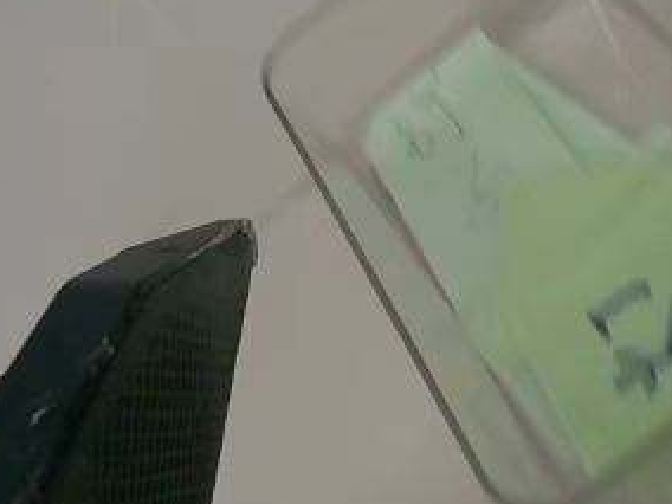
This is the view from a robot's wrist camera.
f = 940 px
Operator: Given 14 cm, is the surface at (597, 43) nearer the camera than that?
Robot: No
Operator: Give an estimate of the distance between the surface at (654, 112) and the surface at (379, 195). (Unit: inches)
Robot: 3.5 in
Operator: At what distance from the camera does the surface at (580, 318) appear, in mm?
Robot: 210 mm
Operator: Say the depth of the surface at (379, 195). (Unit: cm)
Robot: 29.2 cm
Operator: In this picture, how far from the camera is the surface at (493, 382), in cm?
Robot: 23.9 cm
